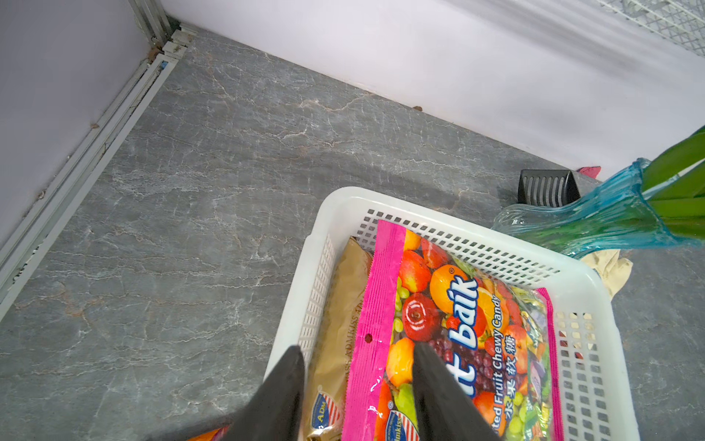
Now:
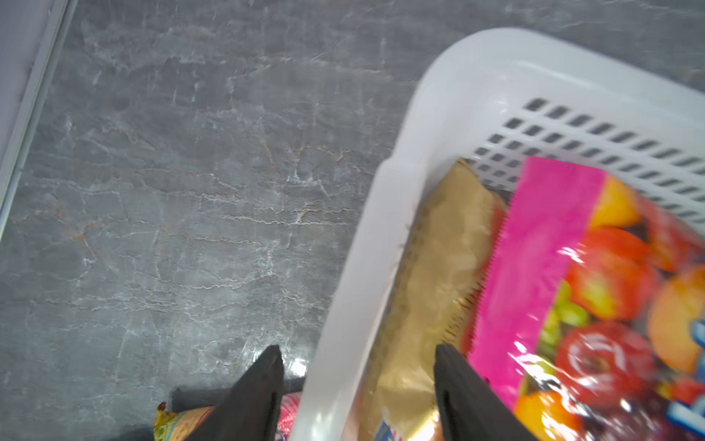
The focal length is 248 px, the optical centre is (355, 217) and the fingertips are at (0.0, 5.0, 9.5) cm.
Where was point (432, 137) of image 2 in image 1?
[328, 223]
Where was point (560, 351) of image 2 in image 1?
[402, 313]
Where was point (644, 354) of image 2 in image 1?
[432, 307]
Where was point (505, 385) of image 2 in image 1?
[382, 340]
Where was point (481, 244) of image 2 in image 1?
[363, 279]
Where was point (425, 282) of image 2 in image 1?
[337, 306]
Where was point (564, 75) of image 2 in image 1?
[374, 201]
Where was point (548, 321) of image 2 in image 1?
[396, 299]
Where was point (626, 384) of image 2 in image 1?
[429, 323]
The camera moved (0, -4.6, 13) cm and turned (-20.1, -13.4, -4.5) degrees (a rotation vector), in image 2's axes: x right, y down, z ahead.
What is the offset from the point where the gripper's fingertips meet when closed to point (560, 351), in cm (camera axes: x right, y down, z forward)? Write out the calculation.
Match in image 1: (402, 313)
Lens distortion: small
Corrected for the turn = (402, 313) rotated by (20.1, 13.4, 4.5) degrees = (456, 230)
Parallax in y = 230 − 351 = -121 px
Pixels from centre = 230 − 217 = 13 px
Depth = (focal length × move down − pixels from centre × move ahead) ÷ parallax = (248 × (-4.6) − 13 × 13) ÷ (-121) = (-1140.8 − 169) ÷ (-121) = -1309.8 ÷ (-121) = 10.8 cm
Right of the camera ≈ 9.0 cm
Down from the camera ≈ 5.5 cm
Offset = (right, down, depth) − fingertips = (9.0, 5.5, 10.8) − (0.0, 5.0, 9.5) = (9.0, 0.5, 1.3) cm
If I closed now, would that point be between the fingertips? no
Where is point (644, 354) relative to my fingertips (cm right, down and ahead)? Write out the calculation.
Match in image 1: (432, 307)
Lens distortion: small
Corrected for the turn = (432, 307) rotated by (20.1, 13.4, 4.5) degrees = (490, 228)
Parallax in x = 490 − 644 = -154 px
Pixels from centre = 490 − 355 = 135 px
Depth = (focal length × move right − pixels from centre × move ahead) ÷ parallax = (248 × 0 − 135 × 13) ÷ (-154) = (0 − 1755) ÷ (-154) = -1755 ÷ (-154) = 11.4 cm
Right of the camera ≈ 13.4 cm
Down from the camera ≈ 5.9 cm
Offset = (right, down, depth) − fingertips = (13.4, 5.9, 11.4) − (0.0, 5.0, 9.5) = (13.4, 0.9, 1.9) cm
If I closed now, would that point be between the fingertips? no
